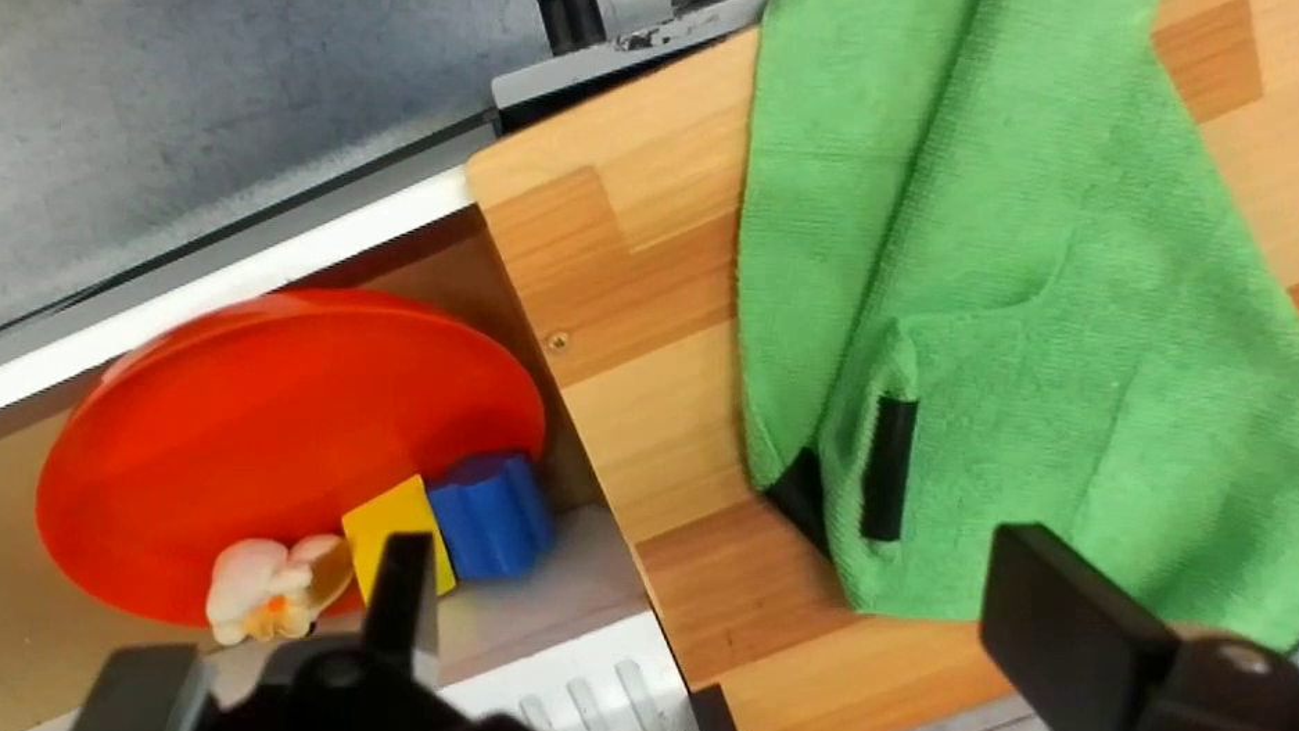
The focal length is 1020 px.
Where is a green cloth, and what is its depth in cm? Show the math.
Pixel: (1003, 267)
Endpoints: (738, 301), (1288, 301)
Apparent size = 1288 - 738 = 550 px
Real size ≈ 15.3 cm
Depth = focal length * real size / apparent size = 1020 * 15.3 / 550 = 28.4 cm
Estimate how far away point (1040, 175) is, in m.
0.280
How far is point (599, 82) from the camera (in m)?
0.301
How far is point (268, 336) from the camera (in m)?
0.333
